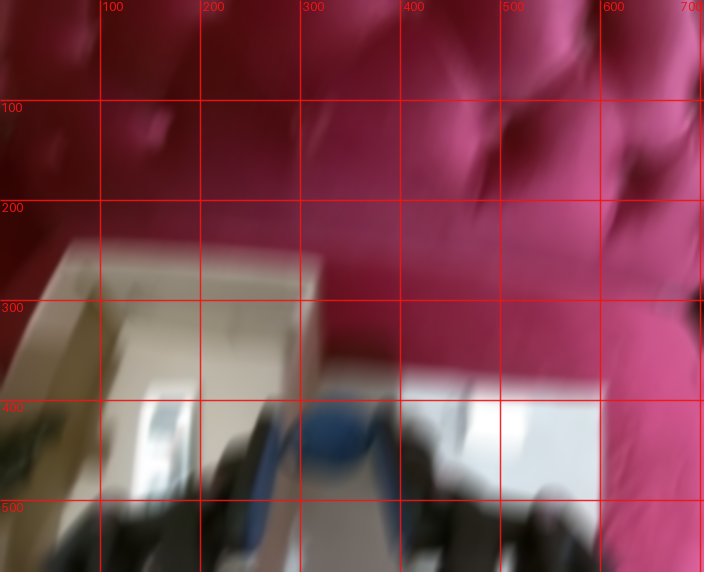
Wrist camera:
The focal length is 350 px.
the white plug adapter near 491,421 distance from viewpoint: 24.1 cm.
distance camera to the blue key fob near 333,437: 11.9 cm.
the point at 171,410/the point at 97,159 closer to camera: The point at 171,410.
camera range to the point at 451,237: 38.4 cm.
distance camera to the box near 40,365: 18.5 cm.
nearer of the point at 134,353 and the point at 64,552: The point at 64,552.
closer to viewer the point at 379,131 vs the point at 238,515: The point at 238,515.
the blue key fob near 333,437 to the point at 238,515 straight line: 6.1 cm.
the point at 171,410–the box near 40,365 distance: 11.7 cm.
